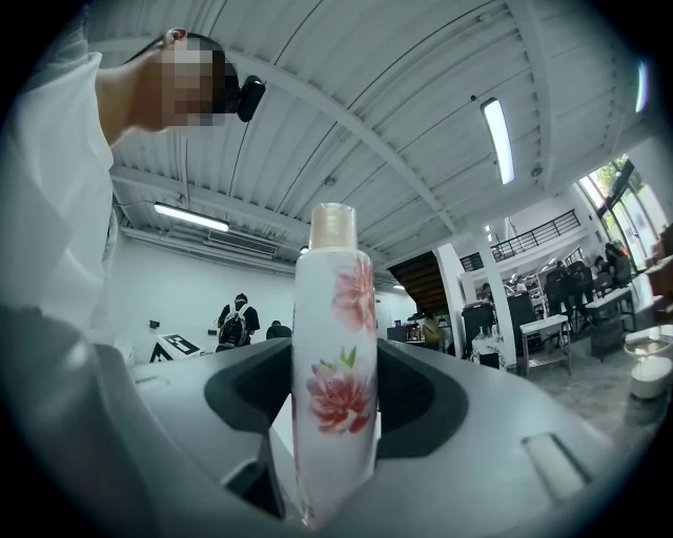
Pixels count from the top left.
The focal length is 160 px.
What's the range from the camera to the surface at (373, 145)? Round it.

Looks like 127 cm.

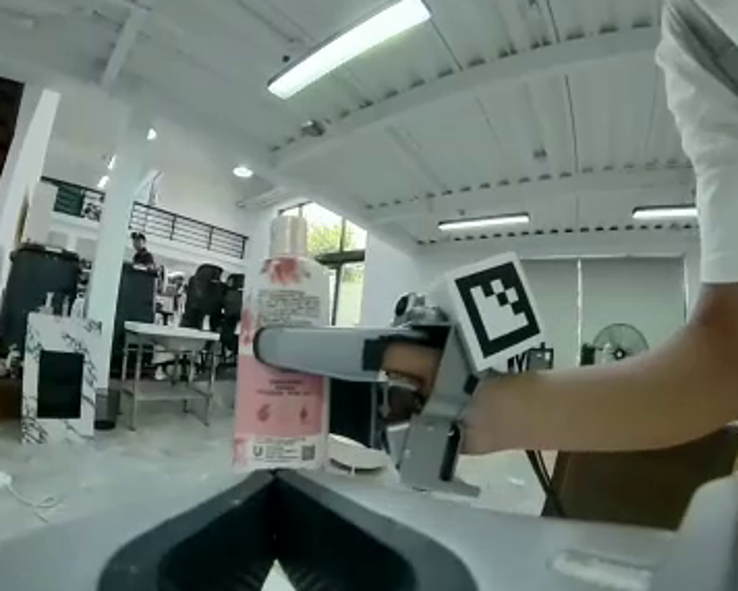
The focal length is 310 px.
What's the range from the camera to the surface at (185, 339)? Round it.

Looks like 216 cm.

